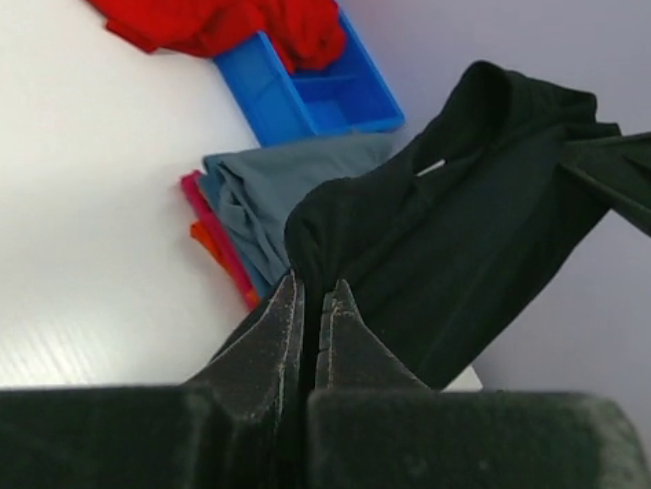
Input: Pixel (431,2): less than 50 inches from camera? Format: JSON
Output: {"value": true}
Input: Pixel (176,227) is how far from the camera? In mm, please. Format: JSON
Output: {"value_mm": 522}
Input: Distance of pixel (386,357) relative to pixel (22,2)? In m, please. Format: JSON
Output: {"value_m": 0.577}
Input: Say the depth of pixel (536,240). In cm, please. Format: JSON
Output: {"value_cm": 28.8}
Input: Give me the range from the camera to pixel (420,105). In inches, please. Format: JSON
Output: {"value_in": 28.4}
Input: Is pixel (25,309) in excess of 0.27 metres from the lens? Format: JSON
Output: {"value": true}
